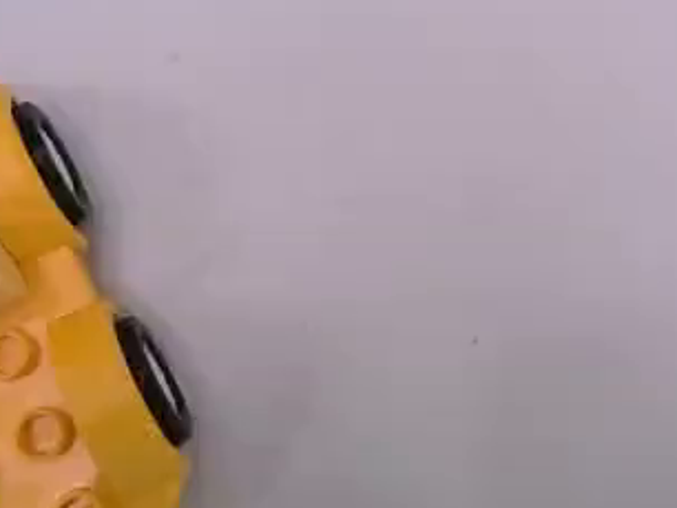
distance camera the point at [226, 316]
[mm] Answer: 187
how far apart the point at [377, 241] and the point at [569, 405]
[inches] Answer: 2.1
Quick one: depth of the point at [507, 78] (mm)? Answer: 198
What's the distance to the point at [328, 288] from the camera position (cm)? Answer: 18.9
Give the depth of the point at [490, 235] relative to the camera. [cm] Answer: 19.2
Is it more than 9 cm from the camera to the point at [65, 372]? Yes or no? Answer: Yes
